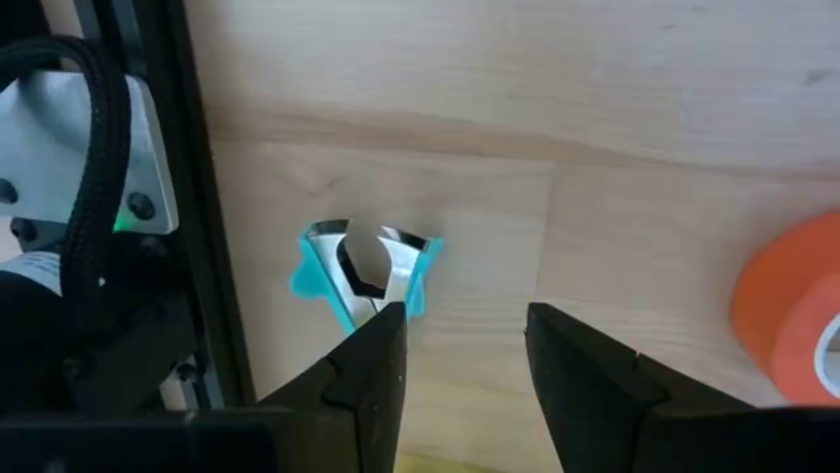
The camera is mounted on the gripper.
the roll left or right of hand: right
